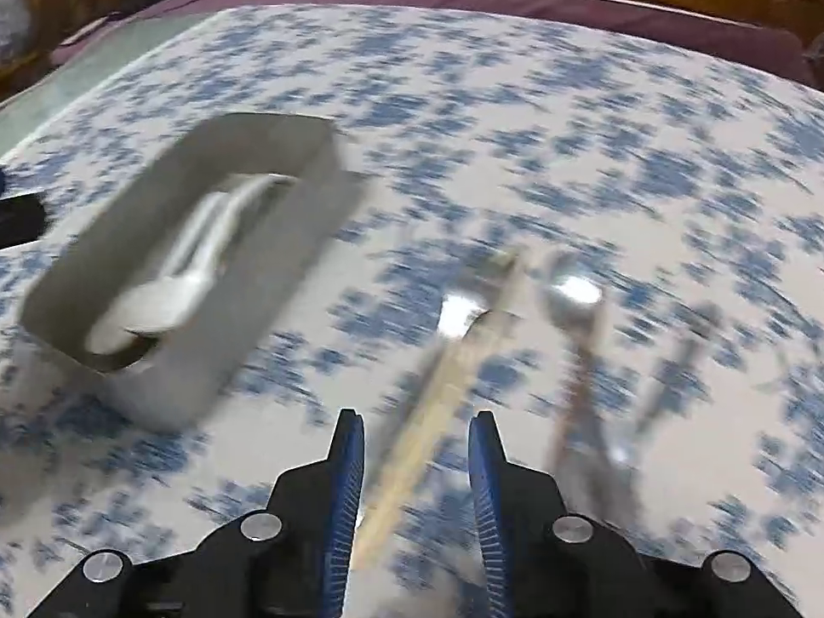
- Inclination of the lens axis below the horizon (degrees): 49 deg
